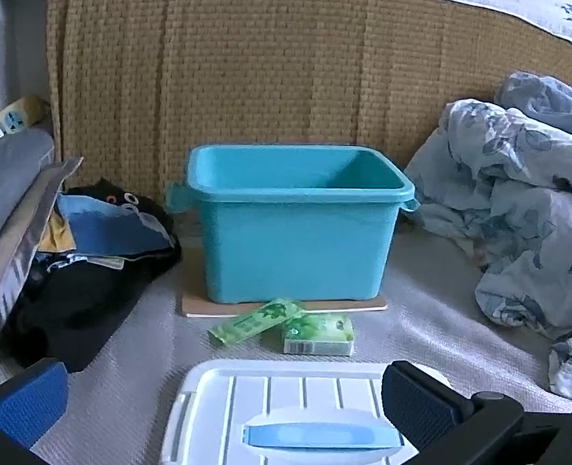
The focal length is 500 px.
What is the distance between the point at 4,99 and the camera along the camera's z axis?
0.769 meters

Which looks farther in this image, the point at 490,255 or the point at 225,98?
the point at 225,98

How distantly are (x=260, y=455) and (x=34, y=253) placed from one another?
34.5 cm

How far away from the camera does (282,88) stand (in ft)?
2.596

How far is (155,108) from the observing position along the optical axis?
76.6cm

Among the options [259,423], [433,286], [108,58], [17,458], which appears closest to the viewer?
[17,458]

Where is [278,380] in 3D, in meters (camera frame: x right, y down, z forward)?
(-0.006, 0.137, 0.448)

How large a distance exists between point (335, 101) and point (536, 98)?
0.332m

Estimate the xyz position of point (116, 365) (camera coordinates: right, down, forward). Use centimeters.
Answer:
(-16.9, 13.4, 46.9)

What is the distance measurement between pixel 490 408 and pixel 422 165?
0.697 metres

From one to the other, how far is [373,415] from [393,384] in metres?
0.309

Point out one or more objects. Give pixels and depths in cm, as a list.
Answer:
- green tissue pack (317, 335): 50.2 cm
- thin board (204, 306): 58.0 cm
- slimmer green packet (254, 322): 53.2 cm

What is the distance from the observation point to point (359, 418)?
0.409 meters

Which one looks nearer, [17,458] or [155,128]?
[17,458]

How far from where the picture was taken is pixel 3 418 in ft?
0.300

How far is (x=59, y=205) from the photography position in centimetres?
62.1

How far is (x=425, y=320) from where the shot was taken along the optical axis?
0.580m

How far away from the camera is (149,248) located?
2.085 feet
